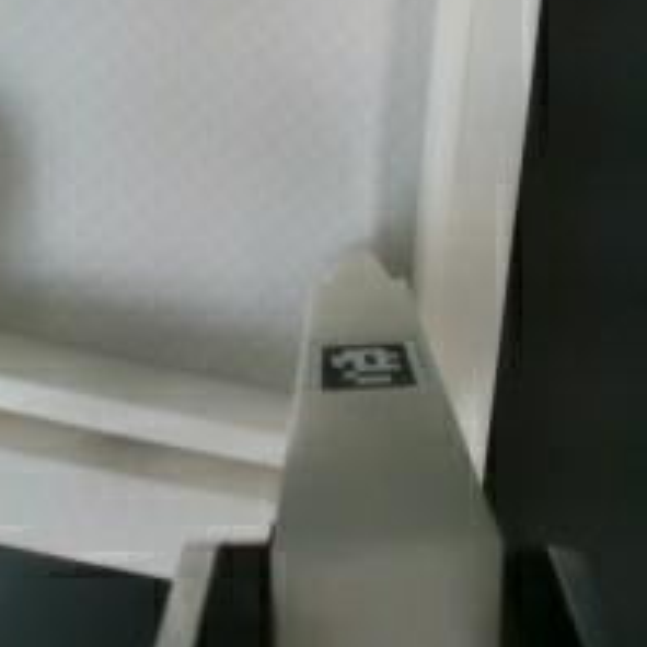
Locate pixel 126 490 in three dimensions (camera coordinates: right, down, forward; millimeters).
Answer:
(-69, 33, 185)

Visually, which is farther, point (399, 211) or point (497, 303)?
point (399, 211)

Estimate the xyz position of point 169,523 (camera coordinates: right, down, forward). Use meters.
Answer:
(-0.054, 0.039, 0.184)

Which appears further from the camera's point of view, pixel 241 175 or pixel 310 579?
pixel 241 175

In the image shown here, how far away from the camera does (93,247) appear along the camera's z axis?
196mm

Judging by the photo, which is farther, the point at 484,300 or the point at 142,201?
the point at 142,201

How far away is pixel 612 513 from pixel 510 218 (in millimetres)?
93

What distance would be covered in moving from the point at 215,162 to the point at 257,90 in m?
0.022

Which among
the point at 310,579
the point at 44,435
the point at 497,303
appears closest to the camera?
the point at 310,579

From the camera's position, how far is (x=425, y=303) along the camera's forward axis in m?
0.171

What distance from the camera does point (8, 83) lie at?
0.617ft

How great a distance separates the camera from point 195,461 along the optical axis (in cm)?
19.0

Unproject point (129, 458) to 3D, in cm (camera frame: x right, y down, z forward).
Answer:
(-6.9, 2.7, 19.0)

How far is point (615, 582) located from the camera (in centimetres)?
21.1

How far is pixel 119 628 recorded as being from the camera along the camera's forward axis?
218mm

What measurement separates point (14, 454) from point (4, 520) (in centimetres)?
1.3

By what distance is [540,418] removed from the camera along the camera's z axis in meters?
0.201

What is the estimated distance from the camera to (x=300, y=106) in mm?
187

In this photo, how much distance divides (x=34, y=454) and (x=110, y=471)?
0.026m

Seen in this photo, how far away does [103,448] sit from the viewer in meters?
0.190

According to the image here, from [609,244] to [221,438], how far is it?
0.489 feet

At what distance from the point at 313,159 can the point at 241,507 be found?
0.246ft

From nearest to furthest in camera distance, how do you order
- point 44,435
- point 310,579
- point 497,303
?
point 310,579
point 497,303
point 44,435
